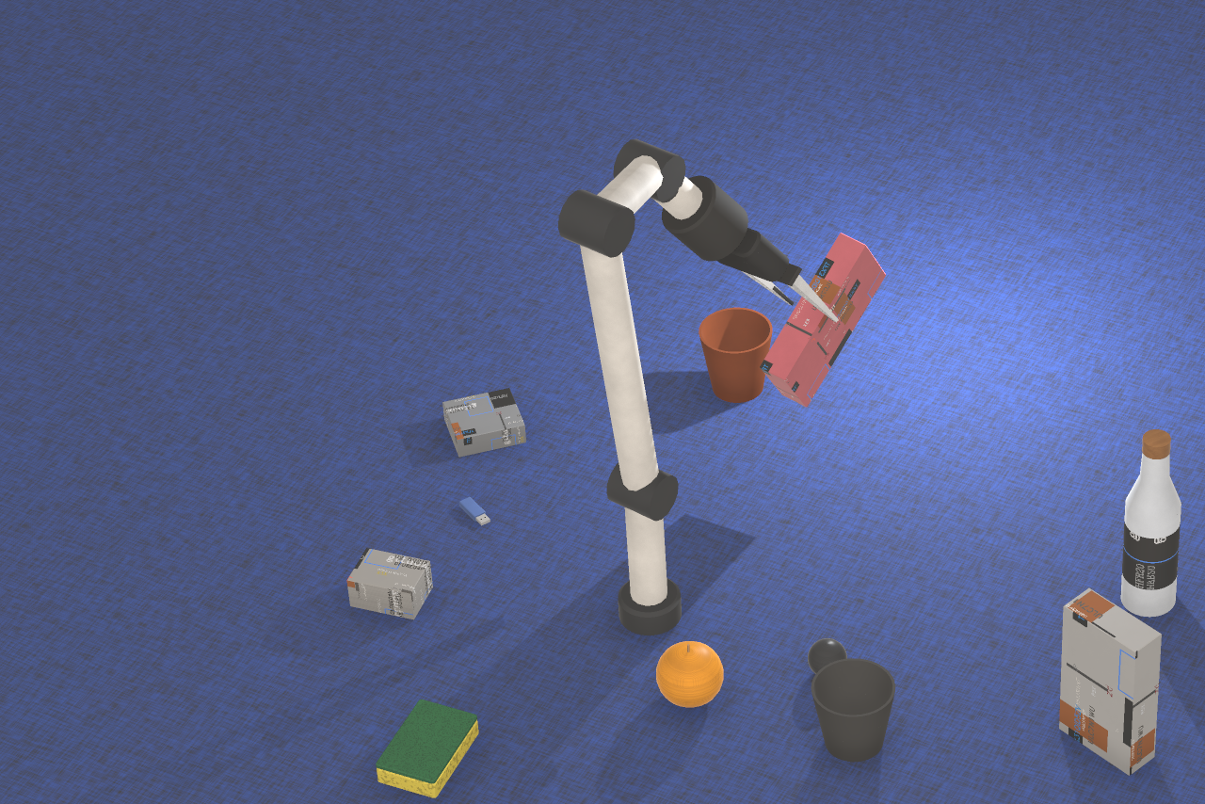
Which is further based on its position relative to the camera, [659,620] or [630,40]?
[630,40]

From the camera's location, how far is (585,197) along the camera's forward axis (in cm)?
369.0

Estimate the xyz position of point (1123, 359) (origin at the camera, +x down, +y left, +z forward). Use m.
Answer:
(-0.051, -0.621, 4.392)

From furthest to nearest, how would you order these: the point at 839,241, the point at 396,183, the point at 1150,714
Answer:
the point at 396,183
the point at 839,241
the point at 1150,714

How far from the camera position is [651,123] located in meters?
4.821

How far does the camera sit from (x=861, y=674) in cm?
391.0

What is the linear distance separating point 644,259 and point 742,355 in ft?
1.091

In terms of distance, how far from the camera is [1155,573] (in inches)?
157.66

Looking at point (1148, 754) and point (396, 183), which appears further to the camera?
point (396, 183)

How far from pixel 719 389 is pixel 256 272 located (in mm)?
644

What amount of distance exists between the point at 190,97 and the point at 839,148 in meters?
0.876

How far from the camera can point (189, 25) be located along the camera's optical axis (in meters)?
5.060

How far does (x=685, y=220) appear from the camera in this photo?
3970mm

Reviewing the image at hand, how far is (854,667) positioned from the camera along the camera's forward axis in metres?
3.907

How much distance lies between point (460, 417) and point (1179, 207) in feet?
3.183

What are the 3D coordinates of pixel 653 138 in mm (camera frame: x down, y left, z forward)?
(-342, -67, 4794)

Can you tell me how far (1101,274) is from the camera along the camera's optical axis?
14.834ft
